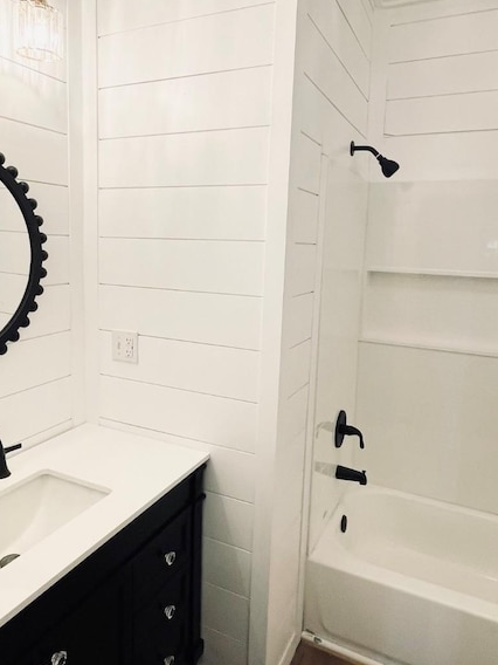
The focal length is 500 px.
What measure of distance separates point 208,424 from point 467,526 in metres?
1.46

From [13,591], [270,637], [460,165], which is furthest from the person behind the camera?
[460,165]

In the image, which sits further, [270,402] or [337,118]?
[337,118]

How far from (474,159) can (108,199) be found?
159cm

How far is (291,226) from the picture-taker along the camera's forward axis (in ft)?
4.77

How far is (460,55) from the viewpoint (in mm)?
2160

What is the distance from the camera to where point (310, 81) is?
4.85 ft

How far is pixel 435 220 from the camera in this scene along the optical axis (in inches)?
89.1

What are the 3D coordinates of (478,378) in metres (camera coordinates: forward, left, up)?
(2.29, -1.01, -0.20)

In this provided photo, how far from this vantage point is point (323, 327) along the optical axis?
1883 millimetres

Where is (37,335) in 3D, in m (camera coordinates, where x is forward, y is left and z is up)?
(1.61, 0.69, -0.01)

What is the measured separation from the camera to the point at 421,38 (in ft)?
7.26

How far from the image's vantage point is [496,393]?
2.27m

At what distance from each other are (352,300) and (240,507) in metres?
1.08

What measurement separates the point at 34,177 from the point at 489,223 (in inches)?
71.7

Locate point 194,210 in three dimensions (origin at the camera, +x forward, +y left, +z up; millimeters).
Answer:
(1544, 172, 384)

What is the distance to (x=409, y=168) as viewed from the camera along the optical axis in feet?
7.59

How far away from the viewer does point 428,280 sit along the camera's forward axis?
233 centimetres

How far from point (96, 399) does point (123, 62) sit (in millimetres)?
1159

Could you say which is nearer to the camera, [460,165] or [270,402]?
[270,402]

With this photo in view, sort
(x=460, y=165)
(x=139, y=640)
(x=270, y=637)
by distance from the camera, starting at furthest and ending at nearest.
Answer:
(x=460, y=165), (x=270, y=637), (x=139, y=640)

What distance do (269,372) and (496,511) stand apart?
1515 millimetres

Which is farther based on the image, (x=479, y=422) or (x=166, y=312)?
(x=479, y=422)
